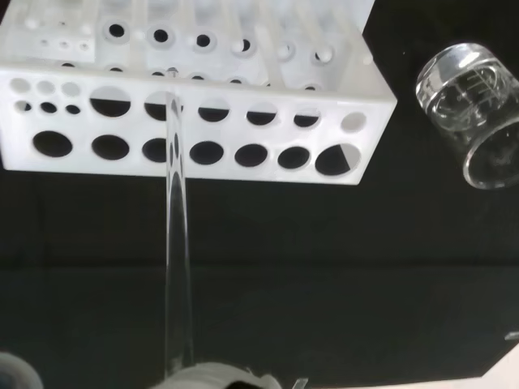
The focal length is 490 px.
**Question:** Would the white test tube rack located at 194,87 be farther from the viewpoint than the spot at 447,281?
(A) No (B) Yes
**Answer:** (A)

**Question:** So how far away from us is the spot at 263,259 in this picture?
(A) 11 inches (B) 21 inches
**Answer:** (B)

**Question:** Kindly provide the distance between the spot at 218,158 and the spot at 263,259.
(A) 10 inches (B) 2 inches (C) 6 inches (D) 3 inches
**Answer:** (A)

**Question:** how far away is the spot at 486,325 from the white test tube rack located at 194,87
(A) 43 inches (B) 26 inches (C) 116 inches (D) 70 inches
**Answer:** (B)

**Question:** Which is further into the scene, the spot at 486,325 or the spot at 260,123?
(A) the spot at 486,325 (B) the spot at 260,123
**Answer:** (A)

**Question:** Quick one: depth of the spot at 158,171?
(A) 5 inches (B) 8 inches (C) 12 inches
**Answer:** (C)

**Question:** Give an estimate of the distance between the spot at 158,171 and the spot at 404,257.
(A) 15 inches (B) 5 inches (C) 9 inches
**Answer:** (A)

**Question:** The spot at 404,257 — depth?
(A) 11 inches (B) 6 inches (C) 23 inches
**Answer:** (C)

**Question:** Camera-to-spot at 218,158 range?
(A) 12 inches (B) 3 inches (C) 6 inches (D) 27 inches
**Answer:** (A)

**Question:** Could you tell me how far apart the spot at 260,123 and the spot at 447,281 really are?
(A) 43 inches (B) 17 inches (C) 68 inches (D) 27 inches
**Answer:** (B)

